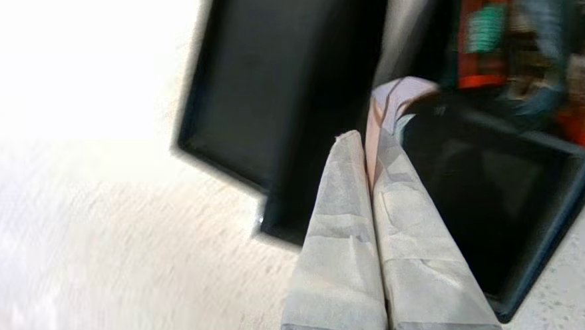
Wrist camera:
The distance between the lens and the spot at 38,247 is 44cm.
Depth-wise, of the spot at 157,100 and the spot at 123,309, the nearer is the spot at 157,100.
The spot at 38,247 lies at a distance from the spot at 157,100 of about 22cm.
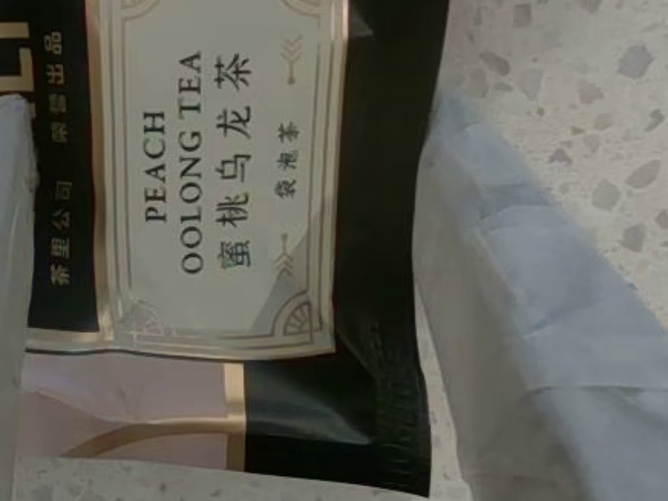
The distance between the lens and the pink-and-black sachet located at 198,5 is 12cm.
Depth-wise, of the spot at 397,497 and the spot at 106,57, the nearer is the spot at 106,57.
The spot at 397,497 lies at a distance from the spot at 83,195 of about 6cm.
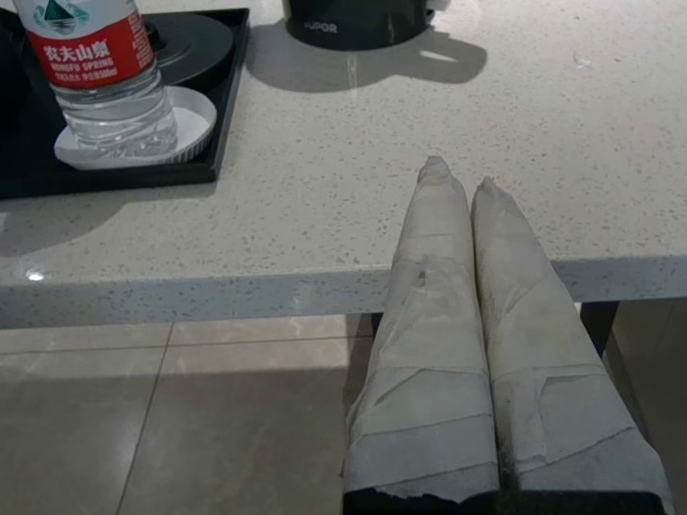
The distance between the lens and the tray located at 102,176 is 40cm.
Depth-wise, of the spot at 189,263 and the spot at 16,415, the nearer is the spot at 189,263.
The tray located at 102,176 lies at a distance from the spot at 476,38 of about 33cm.
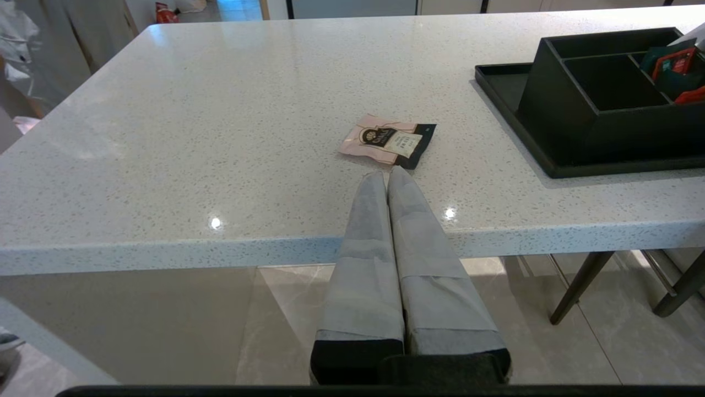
The distance between the lens and the spot at 650,207 is 33cm.
Depth-wise, of the spot at 332,237 and the sachet located at 389,140, the nearer is the spot at 332,237.
The spot at 188,43 lies at a distance from the sachet located at 389,140 of about 46cm.
